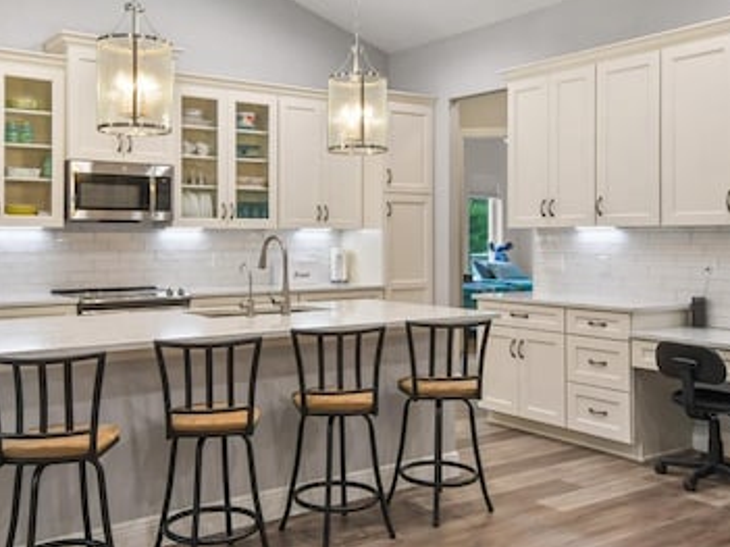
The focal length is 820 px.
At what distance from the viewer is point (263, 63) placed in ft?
23.0

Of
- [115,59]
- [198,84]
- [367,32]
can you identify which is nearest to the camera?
[115,59]

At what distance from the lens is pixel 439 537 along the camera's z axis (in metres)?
3.90

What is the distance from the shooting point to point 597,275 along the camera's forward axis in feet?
20.0

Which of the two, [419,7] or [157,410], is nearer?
[157,410]

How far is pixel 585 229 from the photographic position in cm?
616

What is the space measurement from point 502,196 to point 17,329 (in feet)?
26.6

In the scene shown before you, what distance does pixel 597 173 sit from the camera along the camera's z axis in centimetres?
565

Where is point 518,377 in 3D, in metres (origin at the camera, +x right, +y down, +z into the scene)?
(1.08, 0.72, 5.88)

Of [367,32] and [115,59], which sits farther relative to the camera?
[367,32]

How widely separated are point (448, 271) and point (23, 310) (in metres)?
3.71

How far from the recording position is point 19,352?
298 centimetres

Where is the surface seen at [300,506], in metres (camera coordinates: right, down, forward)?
(-0.32, 1.14, 4.10)

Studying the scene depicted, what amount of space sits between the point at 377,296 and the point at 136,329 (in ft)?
11.9

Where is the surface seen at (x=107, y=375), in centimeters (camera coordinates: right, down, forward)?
(-112, 44, 354)

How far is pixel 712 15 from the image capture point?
17.2 ft

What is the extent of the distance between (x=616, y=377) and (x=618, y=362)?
93 mm

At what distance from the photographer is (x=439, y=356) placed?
524 centimetres

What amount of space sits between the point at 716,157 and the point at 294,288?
3.38 meters

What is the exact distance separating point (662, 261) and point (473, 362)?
2291 mm

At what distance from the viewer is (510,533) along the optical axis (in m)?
3.97

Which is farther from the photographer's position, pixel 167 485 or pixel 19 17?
pixel 19 17

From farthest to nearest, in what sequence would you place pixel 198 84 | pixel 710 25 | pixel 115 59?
1. pixel 198 84
2. pixel 710 25
3. pixel 115 59
